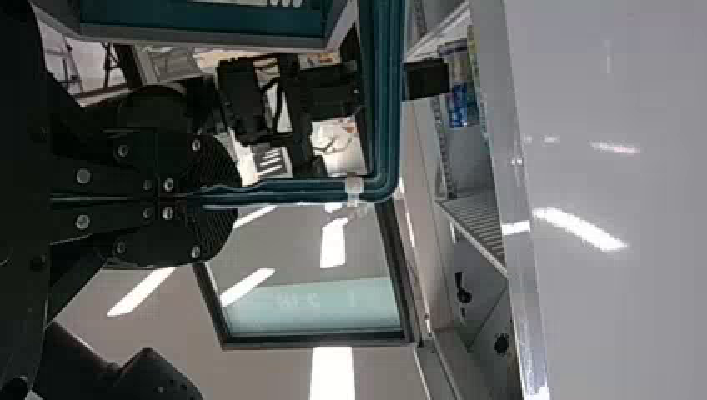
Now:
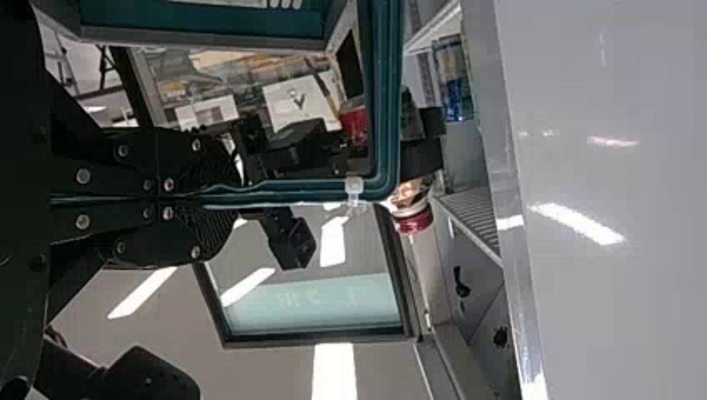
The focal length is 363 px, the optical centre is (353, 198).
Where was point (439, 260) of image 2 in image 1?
[440, 266]
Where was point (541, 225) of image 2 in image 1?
[547, 231]
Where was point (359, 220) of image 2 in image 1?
[360, 222]
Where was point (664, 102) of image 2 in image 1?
[674, 109]
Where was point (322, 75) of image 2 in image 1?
hidden
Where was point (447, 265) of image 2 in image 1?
[449, 272]
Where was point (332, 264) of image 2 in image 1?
[332, 266]
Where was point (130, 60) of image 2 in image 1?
[135, 59]
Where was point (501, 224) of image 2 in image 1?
[506, 229]
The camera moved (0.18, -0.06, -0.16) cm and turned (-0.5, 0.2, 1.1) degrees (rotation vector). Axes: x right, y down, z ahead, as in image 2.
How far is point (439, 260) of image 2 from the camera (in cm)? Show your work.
In image 1: (440, 266)
Lens distortion: small
Corrected for the turn = (440, 266) rotated by (0.5, -0.2, -1.1) degrees = (440, 261)
Parallax in x = 440 - 439 = 1 px, too small to triangulate
Estimated depth ~ 76.4 cm
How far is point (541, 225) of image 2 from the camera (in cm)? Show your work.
In image 1: (547, 231)
Lens distortion: small
Corrected for the turn = (547, 231) rotated by (0.5, -0.2, -1.1) degrees = (546, 224)
Parallax in x = 546 - 541 = 5 px, too small to triangulate
Estimated depth ~ 21.8 cm
